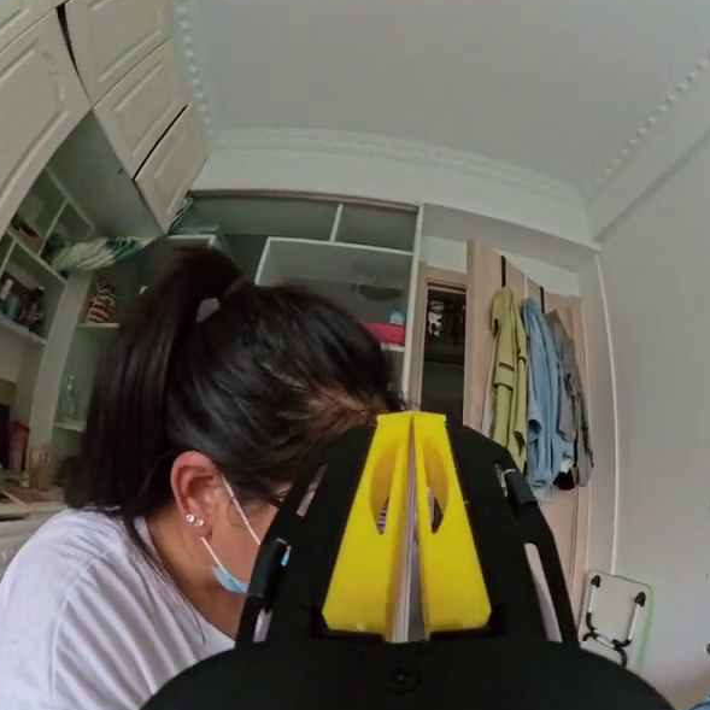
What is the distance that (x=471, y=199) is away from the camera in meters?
1.920

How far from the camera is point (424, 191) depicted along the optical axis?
190.5 cm

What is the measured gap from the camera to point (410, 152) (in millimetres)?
1953

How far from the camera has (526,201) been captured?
197.2 centimetres

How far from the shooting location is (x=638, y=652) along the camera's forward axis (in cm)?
81.4

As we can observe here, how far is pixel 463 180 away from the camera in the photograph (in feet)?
6.455

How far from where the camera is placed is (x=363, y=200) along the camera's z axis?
184.0cm

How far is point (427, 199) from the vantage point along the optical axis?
188.5cm
